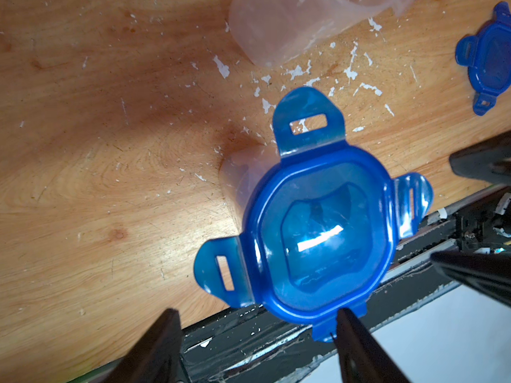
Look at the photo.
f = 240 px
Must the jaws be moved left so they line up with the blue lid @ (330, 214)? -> no
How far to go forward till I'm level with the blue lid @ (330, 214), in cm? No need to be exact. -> Around 3 centimetres to go.
